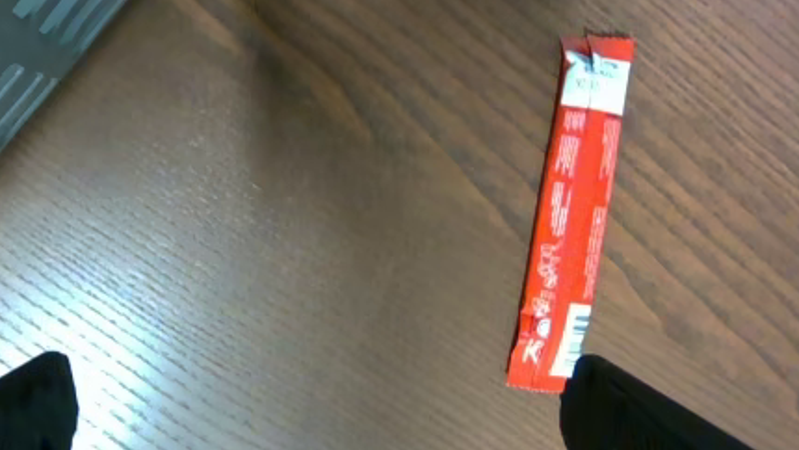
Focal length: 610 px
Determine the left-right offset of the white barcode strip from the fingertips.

115 millimeters to the right

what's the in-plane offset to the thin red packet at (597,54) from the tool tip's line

124 millimeters to the right, 4 millimeters up

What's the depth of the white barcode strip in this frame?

259 millimeters

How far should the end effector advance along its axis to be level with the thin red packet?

189 millimeters

